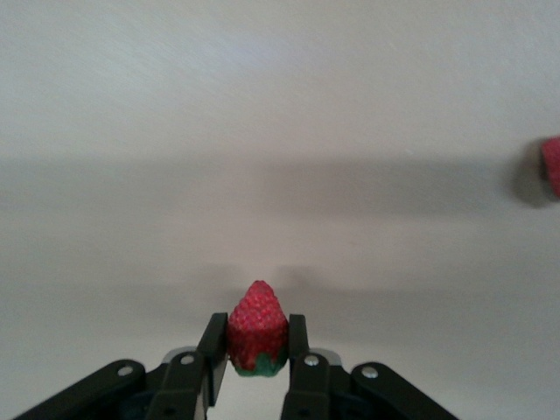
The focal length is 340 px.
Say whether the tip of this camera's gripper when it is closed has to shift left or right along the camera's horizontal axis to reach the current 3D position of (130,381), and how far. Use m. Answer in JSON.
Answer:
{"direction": "left", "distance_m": 0.036}

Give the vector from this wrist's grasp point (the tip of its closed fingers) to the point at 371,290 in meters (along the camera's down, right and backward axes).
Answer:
(-0.015, 0.061, -0.025)

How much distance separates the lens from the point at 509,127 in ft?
0.533

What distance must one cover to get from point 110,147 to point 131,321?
0.105 metres

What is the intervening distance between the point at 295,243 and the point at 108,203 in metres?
0.106

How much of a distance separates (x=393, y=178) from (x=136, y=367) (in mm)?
139

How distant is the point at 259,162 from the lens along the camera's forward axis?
175 mm

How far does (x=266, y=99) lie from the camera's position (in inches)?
6.56

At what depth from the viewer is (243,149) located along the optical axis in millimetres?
174

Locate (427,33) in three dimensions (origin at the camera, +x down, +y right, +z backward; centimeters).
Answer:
(-8.2, 6.7, -15.5)

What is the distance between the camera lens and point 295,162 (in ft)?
0.570

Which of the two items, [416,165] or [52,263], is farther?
[52,263]

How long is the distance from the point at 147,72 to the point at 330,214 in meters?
0.117

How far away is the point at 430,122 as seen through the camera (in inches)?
6.47

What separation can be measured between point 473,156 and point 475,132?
0.011 meters

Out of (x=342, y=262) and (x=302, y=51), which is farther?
(x=342, y=262)

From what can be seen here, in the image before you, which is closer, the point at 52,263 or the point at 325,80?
the point at 325,80

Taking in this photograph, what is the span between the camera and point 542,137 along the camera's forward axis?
0.163 metres

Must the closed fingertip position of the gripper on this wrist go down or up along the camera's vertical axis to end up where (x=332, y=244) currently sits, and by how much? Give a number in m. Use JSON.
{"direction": "up", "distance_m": 0.042}

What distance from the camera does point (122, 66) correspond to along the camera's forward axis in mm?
167

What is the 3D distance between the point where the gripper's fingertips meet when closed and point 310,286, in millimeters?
42

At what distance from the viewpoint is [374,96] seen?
0.163 metres

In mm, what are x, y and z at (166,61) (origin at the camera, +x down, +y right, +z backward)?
(-74, -57, -165)

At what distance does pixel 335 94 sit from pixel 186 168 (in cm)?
8.5

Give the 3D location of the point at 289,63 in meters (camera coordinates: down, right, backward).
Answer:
(-0.071, 0.003, -0.162)
